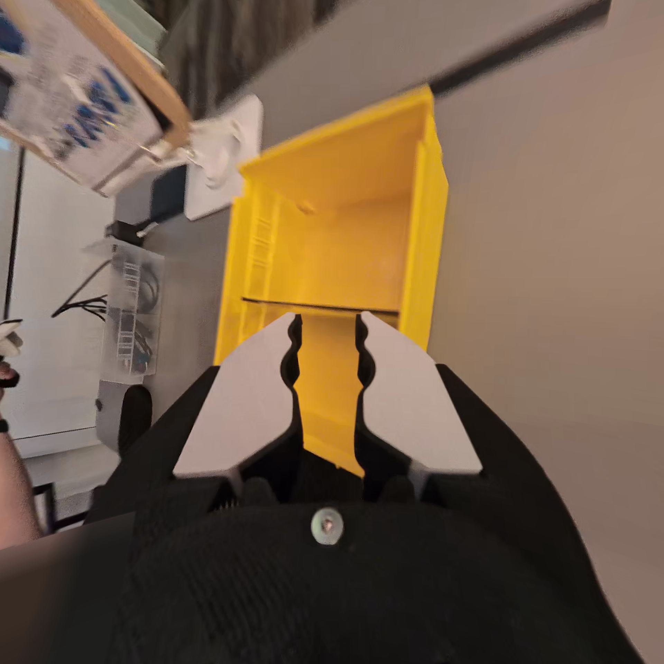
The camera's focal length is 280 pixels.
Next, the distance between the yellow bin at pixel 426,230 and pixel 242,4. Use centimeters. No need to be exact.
The yellow bin at pixel 426,230 and pixel 242,4 are 270 cm apart.

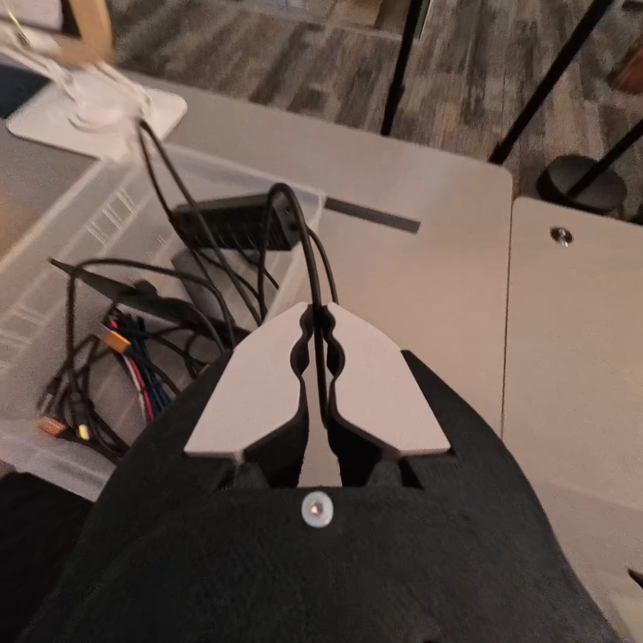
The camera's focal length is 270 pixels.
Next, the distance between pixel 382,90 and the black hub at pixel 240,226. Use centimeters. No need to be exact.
Pixel 382,90 and the black hub at pixel 240,226 are 206 cm apart.

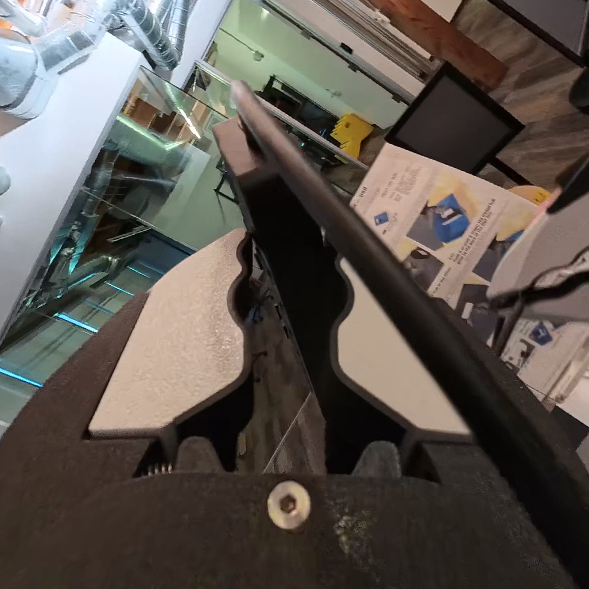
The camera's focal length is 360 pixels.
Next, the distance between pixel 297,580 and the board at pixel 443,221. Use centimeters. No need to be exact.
Pixel 297,580 and the board at pixel 443,221 are 61 cm apart.

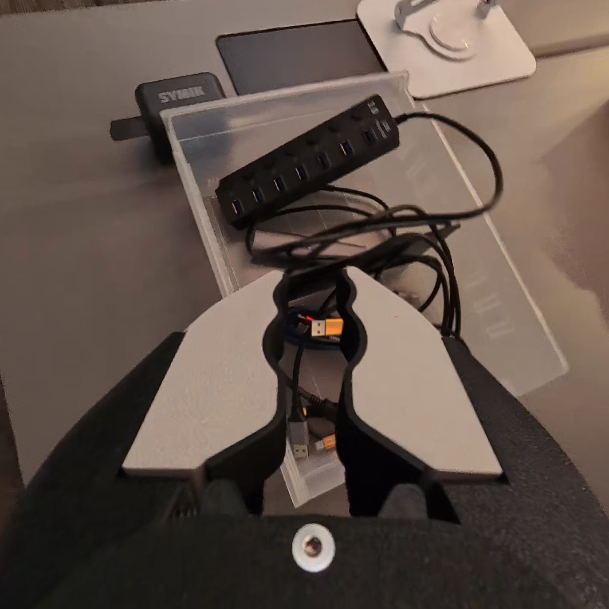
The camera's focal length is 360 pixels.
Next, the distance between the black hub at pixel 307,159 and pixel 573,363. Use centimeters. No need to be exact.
The black hub at pixel 307,159 and pixel 573,363 are 34 cm apart.

